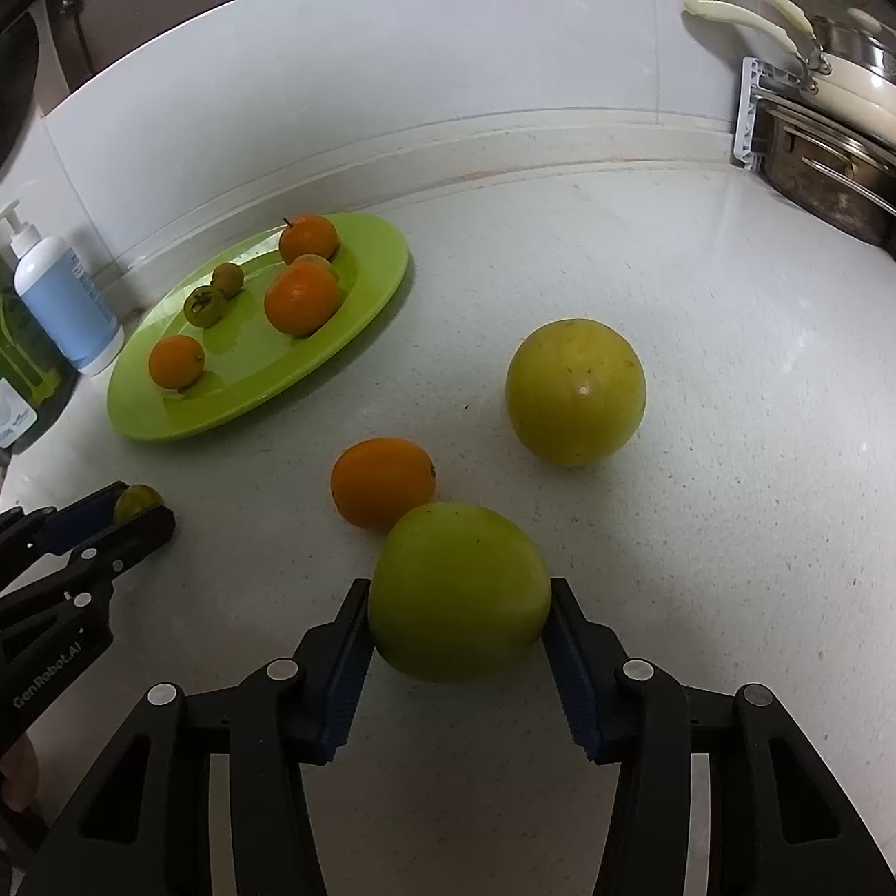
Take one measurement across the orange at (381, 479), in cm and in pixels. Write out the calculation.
True size ≈ 3.5 cm
Edges: (338, 511), (423, 450)
Size in the image = √((423 - 338)² + (511 - 450)²) = 105 px
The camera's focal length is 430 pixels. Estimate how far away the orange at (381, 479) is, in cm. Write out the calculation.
Distance = focal length × true size / size in the image = 430 × 3.5 / 105 = 14.3 cm
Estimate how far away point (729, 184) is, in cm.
31.4
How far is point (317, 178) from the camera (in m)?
0.290
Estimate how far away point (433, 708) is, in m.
0.118
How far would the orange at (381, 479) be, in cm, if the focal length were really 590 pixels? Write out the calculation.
Distance = focal length × true size / size in the image = 590 × 3.5 / 105 = 19.7 cm
